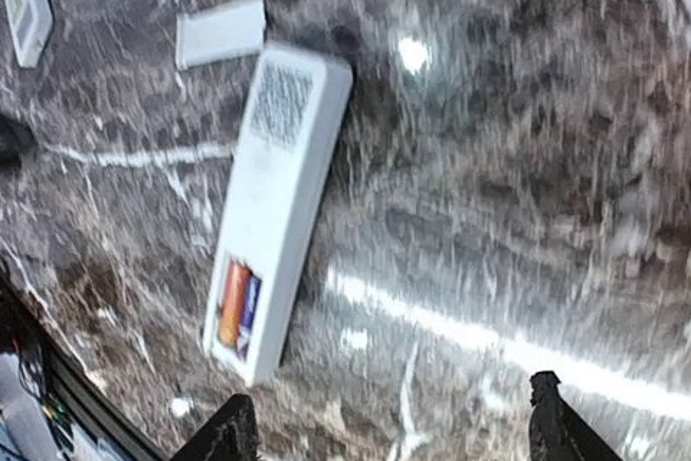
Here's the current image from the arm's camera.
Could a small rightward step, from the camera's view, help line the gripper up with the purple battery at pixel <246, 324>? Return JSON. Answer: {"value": "no"}
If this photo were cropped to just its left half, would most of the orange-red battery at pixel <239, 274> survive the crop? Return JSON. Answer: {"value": "yes"}
